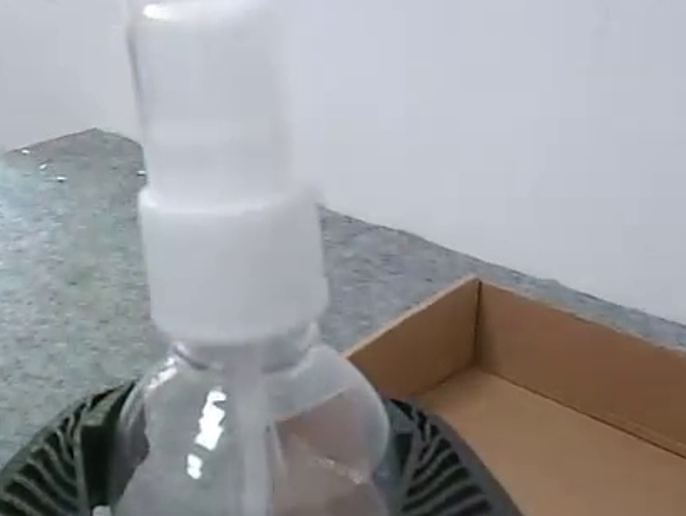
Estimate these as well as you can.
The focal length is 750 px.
Question: I'd like the distance from the camera to pixel (417,186). I need it in m. Answer in JSON.
Answer: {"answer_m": 0.562}

Question: I'd like the distance from the camera to pixel (479,501). I need it in m. Answer in JSON.
Answer: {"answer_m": 0.098}

Question: I'd like the distance from the camera to pixel (527,233). I need it in m. Answer in JSON.
Answer: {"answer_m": 0.522}

Question: I'd like the distance from the camera to pixel (372,506). I need it in m. Answer in JSON.
Answer: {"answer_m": 0.110}

Question: I'd like the distance from the camera to pixel (133,180). I need it in m. Answer in JSON.
Answer: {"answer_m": 0.647}

Question: I'd like the distance from the camera to pixel (400,228). I need it in m. Answer in JSON.
Answer: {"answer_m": 0.581}

Question: Distance of pixel (400,228) relative to pixel (417,186), in m? Answer in JSON.
Answer: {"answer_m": 0.037}

Question: At what distance from the camera does pixel (69,391) appear, in m? Answer in JSON.
Answer: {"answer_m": 0.369}

